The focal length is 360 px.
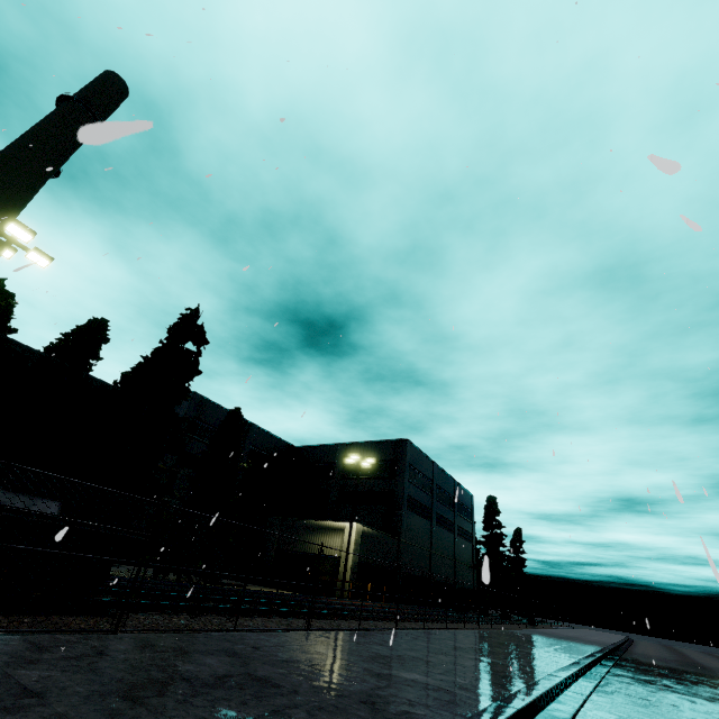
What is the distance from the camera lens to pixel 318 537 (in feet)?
97.6

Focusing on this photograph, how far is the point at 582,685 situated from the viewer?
8.88 m

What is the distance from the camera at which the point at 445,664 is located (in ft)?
24.8

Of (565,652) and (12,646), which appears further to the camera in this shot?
(565,652)

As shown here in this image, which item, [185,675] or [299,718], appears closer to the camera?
[299,718]

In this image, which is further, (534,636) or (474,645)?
(534,636)

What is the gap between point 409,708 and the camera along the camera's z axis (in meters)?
4.36

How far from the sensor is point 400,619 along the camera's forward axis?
15.6 meters

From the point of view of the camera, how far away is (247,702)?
12.2 ft

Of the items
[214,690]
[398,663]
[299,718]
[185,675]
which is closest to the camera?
[299,718]

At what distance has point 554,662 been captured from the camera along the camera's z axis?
35.0ft

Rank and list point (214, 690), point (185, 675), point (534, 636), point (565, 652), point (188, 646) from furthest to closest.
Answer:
point (534, 636) > point (565, 652) > point (188, 646) > point (185, 675) > point (214, 690)

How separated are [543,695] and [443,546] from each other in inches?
1610

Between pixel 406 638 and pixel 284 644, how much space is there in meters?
5.36

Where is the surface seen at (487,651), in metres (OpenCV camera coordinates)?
(3.82, 8.74, 10.77)

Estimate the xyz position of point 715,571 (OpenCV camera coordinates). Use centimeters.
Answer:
(154, 92, 156)

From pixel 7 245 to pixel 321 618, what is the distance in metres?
16.7

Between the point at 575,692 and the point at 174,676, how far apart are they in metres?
8.72

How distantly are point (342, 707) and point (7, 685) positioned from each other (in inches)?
127

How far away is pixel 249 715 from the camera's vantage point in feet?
11.2

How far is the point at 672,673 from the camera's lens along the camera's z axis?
15.5 metres

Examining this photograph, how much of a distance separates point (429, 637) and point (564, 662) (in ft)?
13.4

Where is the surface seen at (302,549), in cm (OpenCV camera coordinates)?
(-472, 1583, 2989)
